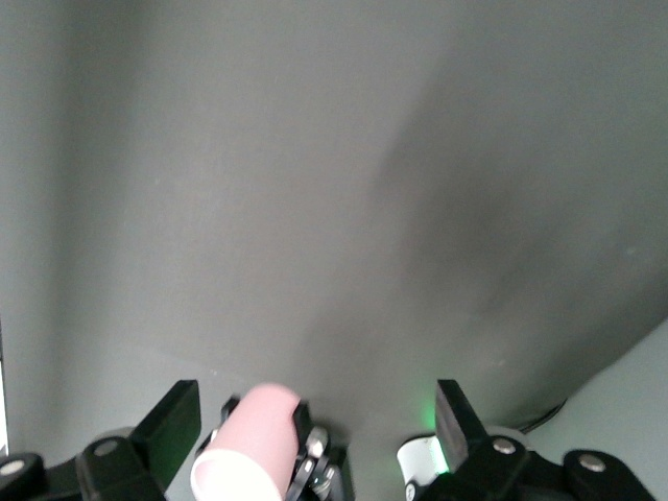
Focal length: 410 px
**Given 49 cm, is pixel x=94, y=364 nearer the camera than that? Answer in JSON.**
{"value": false}

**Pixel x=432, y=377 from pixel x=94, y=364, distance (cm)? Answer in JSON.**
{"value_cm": 71.4}

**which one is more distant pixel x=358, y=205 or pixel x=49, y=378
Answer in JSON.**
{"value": "pixel x=49, y=378"}

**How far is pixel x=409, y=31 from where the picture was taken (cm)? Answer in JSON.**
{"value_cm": 50.6}

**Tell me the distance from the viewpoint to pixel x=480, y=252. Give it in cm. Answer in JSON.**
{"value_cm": 68.3}

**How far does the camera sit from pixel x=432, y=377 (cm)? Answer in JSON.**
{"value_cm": 85.5}

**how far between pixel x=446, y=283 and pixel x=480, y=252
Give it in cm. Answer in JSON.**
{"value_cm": 8.2}

